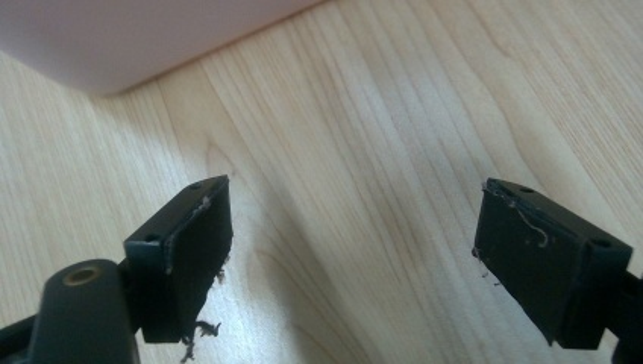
Query: Distance of the spot at (137, 38) from the lens? I need it in metres.
Result: 0.114 meters
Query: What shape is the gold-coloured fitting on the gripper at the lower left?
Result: Round, like a ring
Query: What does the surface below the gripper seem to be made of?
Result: Wood or wood-effect laminate
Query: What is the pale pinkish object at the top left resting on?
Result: The light wood-grain surface
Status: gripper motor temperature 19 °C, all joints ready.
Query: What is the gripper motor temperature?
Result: The gripper motor temperature is 19 °C.
Query: Estimate the distance between the camera and the spot at (166, 62). I need it in metres.
Result: 0.132 meters
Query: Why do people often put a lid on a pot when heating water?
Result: A lid keeps the heat in, so the water boils sooner.
Query: Measure the spot at (137, 38) to the spot at (166, 62), straight line. I need it in metres.
Result: 0.018 meters
